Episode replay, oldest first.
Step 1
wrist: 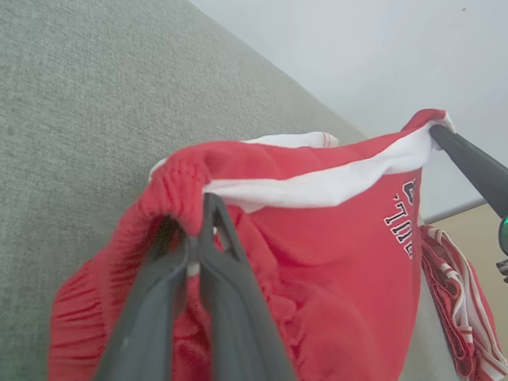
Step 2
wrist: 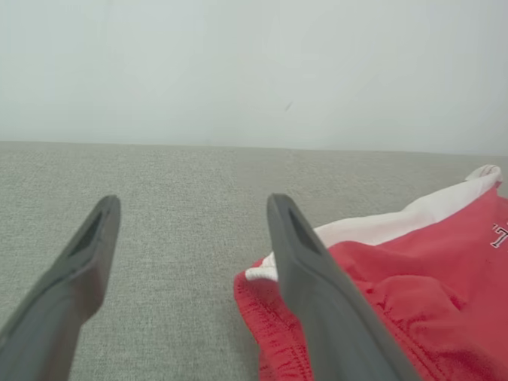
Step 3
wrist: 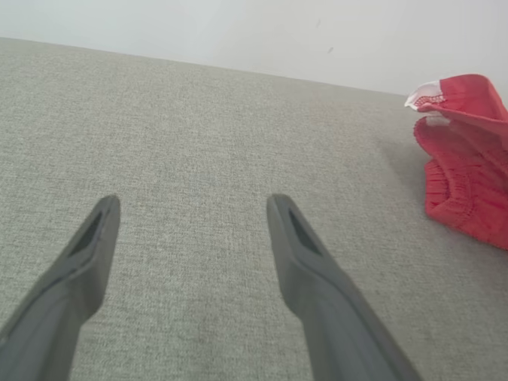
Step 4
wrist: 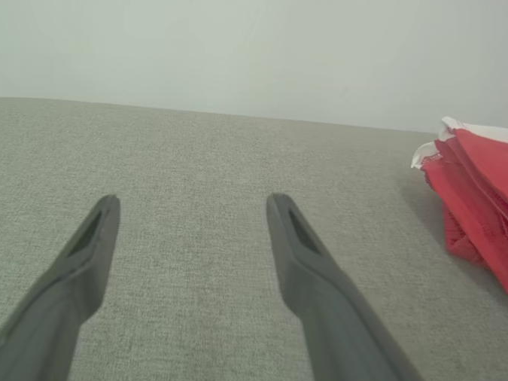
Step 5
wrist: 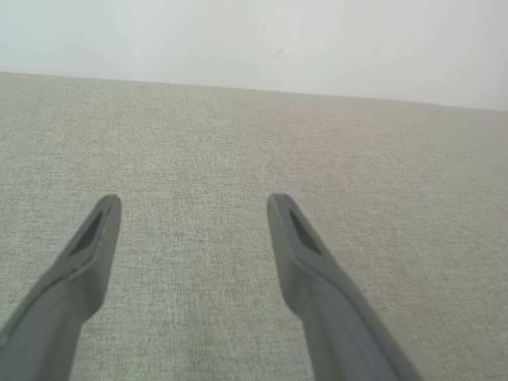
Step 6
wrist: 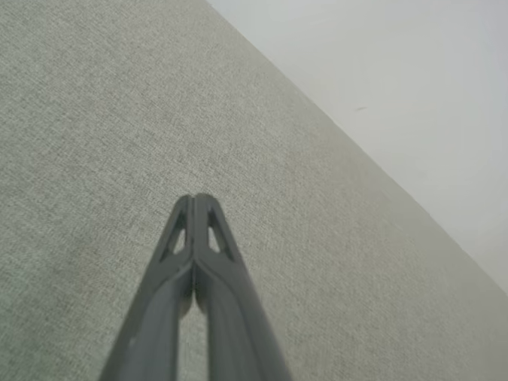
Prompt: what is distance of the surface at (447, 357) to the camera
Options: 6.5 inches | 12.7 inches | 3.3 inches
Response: 12.7 inches

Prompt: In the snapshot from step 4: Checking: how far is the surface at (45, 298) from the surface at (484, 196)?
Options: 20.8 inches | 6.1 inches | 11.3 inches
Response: 11.3 inches

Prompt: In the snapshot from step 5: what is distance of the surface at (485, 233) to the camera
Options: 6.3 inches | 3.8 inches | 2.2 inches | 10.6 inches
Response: 10.6 inches

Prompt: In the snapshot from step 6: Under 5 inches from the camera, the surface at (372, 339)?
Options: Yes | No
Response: No

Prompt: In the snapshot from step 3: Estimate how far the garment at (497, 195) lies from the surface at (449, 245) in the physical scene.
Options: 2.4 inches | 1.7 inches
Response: 1.7 inches

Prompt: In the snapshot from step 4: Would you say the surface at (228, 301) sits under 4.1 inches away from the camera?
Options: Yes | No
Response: No

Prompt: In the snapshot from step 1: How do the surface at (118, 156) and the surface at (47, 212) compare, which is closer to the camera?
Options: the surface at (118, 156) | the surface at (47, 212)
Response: the surface at (47, 212)

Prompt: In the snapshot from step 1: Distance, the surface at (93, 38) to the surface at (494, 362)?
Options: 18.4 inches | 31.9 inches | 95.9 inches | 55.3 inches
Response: 18.4 inches

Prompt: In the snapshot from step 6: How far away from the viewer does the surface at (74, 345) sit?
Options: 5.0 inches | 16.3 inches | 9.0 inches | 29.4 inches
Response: 5.0 inches

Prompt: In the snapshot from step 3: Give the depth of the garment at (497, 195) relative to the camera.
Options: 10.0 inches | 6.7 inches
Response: 10.0 inches

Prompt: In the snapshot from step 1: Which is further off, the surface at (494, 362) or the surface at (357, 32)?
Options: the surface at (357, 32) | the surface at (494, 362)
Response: the surface at (357, 32)

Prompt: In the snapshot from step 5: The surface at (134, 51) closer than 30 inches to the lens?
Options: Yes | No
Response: Yes

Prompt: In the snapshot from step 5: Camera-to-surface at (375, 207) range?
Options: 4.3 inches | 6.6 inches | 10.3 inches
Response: 10.3 inches

